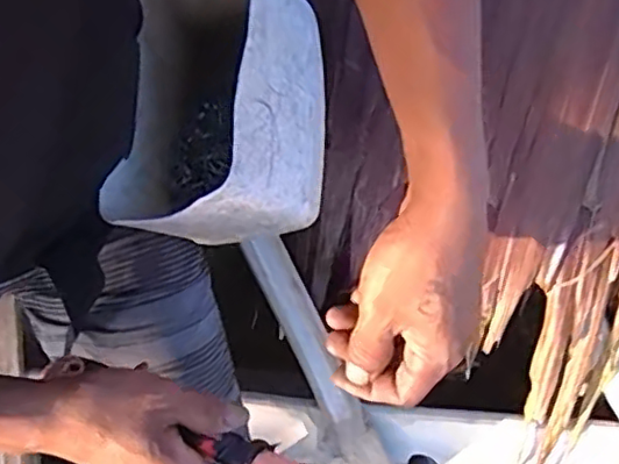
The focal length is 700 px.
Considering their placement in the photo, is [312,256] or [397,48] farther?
[312,256]

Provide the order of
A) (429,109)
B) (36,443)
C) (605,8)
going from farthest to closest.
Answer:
(605,8), (36,443), (429,109)

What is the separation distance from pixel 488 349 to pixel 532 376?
61 millimetres

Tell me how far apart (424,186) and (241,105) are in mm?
143

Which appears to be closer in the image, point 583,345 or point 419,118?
point 419,118

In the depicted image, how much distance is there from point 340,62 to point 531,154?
179 millimetres

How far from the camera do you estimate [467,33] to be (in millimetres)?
336

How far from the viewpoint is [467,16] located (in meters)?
0.334

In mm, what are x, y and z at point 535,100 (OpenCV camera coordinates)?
(184, -107, 585)

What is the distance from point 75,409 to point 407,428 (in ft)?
1.425

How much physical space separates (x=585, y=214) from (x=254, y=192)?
33.4cm

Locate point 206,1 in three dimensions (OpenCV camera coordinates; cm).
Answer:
(-7.9, -17.5, 53.5)

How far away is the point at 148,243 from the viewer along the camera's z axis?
20.26 inches

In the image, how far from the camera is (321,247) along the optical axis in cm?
65.9

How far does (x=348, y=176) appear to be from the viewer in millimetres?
622

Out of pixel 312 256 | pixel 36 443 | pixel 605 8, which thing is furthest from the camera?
pixel 312 256

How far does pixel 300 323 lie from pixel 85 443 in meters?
0.317

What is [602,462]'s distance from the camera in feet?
2.477

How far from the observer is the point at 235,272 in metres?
0.769

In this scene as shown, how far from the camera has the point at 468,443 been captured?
740 mm

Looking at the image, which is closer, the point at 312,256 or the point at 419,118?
the point at 419,118

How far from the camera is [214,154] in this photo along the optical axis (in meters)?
0.537

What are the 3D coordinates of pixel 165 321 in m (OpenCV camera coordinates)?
(-0.108, 0.067, 0.517)
